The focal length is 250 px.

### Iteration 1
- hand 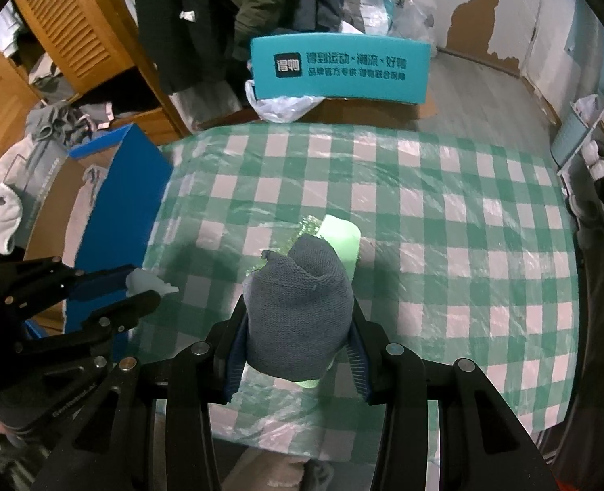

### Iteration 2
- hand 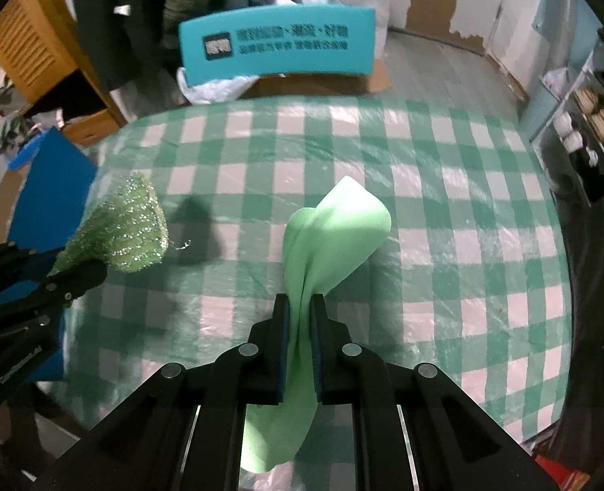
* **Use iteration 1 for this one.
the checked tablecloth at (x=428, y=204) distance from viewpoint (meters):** 0.27
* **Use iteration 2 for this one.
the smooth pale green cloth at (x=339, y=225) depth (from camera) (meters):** 0.14
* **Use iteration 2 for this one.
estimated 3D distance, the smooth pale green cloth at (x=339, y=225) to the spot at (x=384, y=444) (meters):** 0.11
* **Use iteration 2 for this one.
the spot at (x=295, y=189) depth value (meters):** 0.24
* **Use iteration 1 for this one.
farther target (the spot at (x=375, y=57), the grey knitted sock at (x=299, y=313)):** spot at (x=375, y=57)
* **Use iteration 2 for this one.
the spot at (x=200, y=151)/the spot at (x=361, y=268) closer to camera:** spot at (x=361, y=268)
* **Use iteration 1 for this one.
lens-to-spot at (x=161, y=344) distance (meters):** 0.24
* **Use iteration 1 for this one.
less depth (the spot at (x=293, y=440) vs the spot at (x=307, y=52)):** spot at (x=293, y=440)
